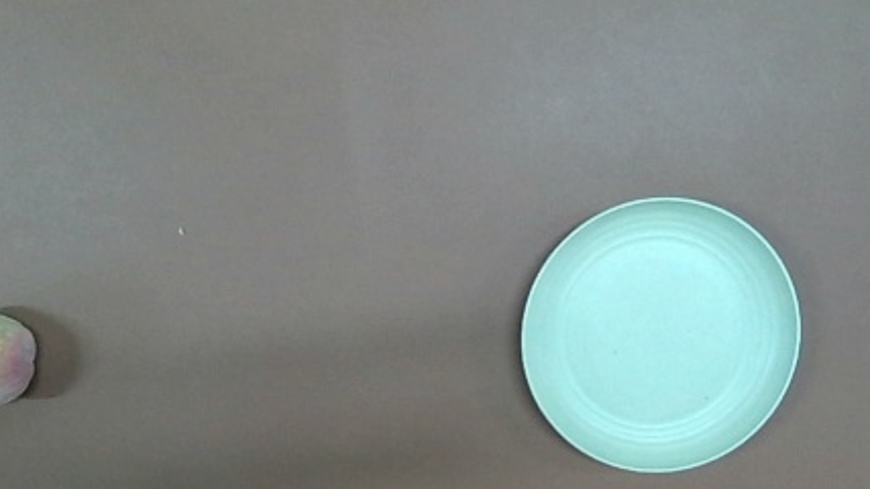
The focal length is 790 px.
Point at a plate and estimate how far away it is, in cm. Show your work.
Position in the image: (661, 316)
Edges: (522, 335), (799, 335)
Size in pixels = 799 - 522 = 277 px
Physical size ≈ 22.4 cm
Distance from the camera = focal length * physical size / size in pixels = 790 * 22.4 / 277 = 63.9 cm
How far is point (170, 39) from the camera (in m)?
0.607
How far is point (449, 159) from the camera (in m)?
0.625
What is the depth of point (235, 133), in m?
0.622
